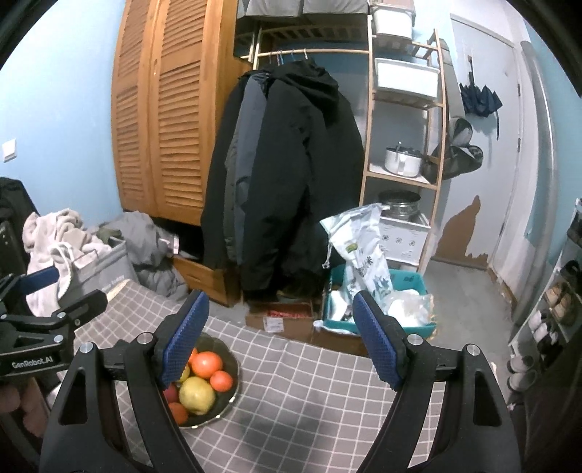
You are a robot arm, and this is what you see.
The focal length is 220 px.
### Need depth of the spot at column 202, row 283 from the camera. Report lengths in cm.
approx. 102.9 cm

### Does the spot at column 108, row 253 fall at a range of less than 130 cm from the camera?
yep

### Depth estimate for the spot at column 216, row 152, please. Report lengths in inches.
approx. 26.9 in

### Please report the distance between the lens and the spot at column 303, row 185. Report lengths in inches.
approx. 25.1 in

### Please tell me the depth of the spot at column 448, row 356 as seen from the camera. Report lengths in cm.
approx. 6.2 cm

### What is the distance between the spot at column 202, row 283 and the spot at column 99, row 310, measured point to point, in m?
approx. 0.959 m

